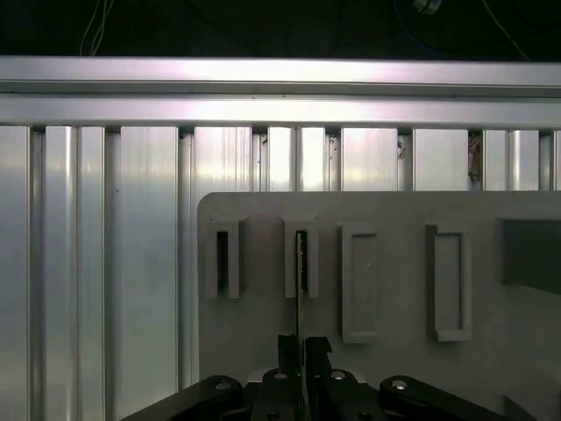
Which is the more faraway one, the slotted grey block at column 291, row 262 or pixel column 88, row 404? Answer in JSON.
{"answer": "pixel column 88, row 404"}
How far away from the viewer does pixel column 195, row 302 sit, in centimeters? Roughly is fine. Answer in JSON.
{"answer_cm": 19}
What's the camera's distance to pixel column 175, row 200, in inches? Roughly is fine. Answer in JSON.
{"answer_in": 7}
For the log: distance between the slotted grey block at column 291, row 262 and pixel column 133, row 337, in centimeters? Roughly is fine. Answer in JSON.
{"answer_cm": 10}
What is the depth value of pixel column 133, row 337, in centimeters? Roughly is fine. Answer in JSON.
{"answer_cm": 19}
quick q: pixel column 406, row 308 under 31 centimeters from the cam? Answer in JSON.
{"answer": true}
